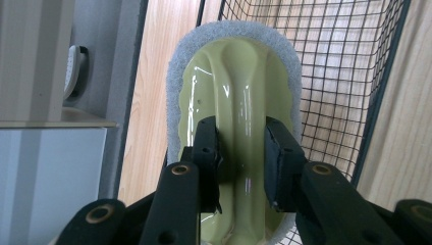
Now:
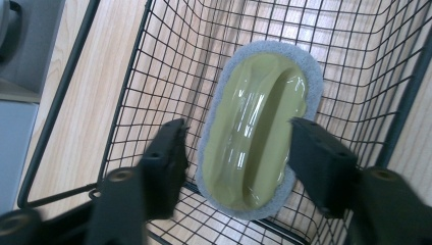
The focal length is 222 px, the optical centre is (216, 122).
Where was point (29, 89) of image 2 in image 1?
[99, 116]
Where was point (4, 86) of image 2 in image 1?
[81, 115]
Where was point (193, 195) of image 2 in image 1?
hidden
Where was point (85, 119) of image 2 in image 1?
[160, 144]
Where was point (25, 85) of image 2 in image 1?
[95, 112]
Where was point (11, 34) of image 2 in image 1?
[82, 72]
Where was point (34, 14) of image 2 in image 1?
[97, 54]
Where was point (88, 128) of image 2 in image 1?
[163, 150]
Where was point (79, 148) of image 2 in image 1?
[158, 166]
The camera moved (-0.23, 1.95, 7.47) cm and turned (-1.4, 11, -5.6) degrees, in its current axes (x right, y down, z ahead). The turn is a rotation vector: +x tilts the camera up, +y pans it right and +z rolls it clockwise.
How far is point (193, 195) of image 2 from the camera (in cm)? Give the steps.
In image 1: hidden, so can't triangulate
Depth ≈ 21.1 cm
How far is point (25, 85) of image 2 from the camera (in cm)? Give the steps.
In image 1: (95, 112)
Lens distortion: small
Corrected for the turn = (95, 112) rotated by (1.4, -11, 5.6) degrees = (34, 89)
Shift in x = 34 − 25 = 9 px, too small to triangulate
Depth ≈ 135.5 cm
